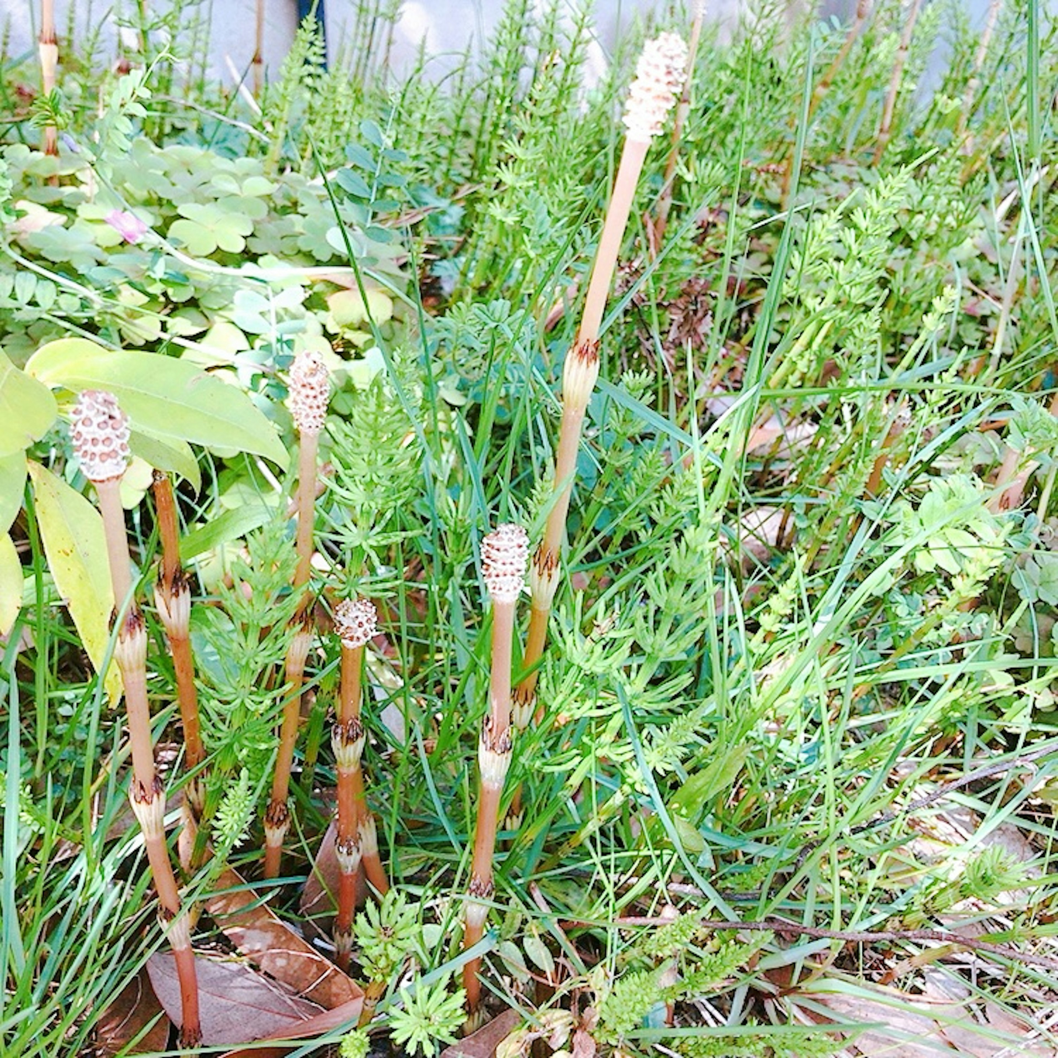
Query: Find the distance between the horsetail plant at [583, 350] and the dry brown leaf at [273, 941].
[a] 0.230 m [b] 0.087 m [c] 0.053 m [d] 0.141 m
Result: a
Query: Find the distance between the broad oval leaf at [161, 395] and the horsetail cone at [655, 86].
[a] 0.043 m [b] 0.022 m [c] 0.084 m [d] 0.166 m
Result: d
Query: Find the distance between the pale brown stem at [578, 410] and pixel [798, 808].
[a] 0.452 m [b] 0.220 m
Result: b
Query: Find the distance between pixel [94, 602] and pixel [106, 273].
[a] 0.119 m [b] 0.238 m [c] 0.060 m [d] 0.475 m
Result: b
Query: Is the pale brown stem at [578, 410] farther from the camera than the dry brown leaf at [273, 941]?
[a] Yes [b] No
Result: b
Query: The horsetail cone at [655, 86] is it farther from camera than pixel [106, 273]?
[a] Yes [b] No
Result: b
